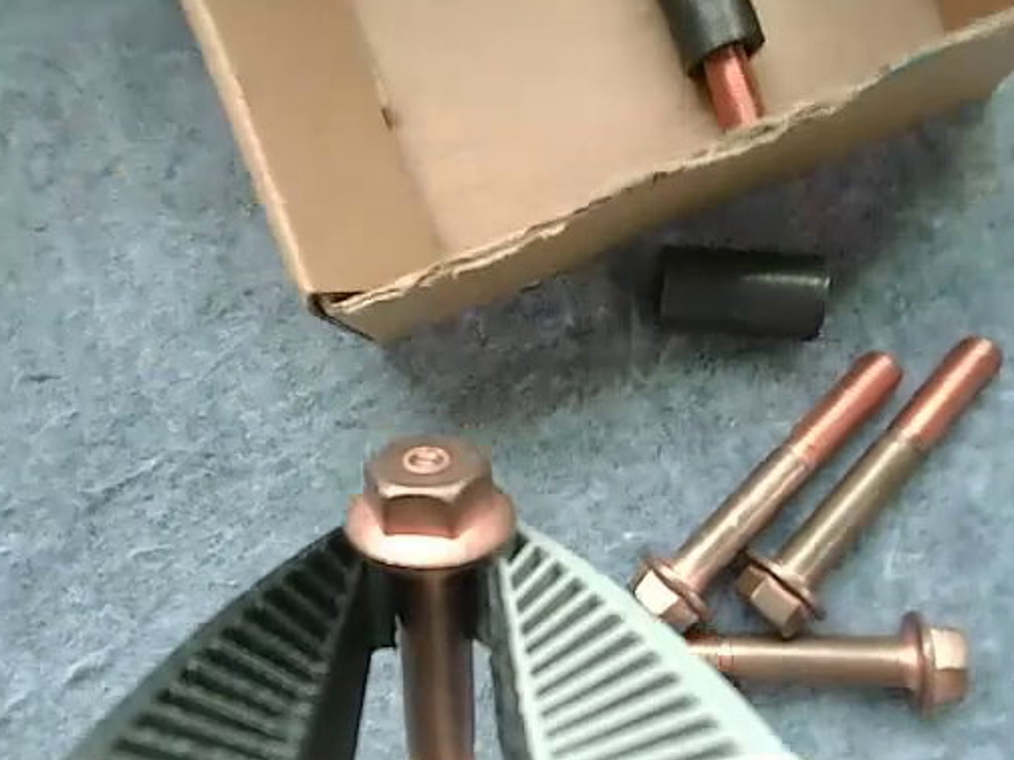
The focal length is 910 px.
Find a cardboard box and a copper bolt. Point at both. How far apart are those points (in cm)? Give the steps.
Cardboard box: pixel (462, 103), depth: about 21.5 cm
Copper bolt: pixel (779, 587), depth: about 18.6 cm
Gap in the image plane: about 12.6 cm
Depth gap = 21.5 - 18.6 = 2.9 cm
Straight-line distance = sqrt(gap in the image plane^2 + depth gap^2) = sqrt(12.6^2 + 2.9^2) = 12.9 cm
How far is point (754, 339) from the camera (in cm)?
20.4
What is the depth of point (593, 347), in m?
0.209
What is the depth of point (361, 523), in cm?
11.8
